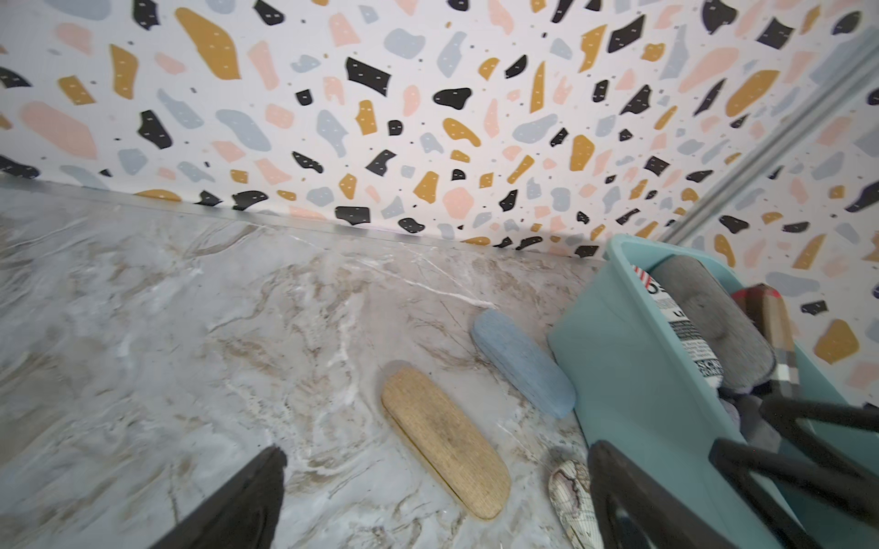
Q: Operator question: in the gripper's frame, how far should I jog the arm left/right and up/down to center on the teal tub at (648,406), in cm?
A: It's 21.7 cm right and 15.5 cm down in the gripper's frame.
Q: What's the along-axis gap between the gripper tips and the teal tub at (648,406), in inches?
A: About 6.4 in, forward only.
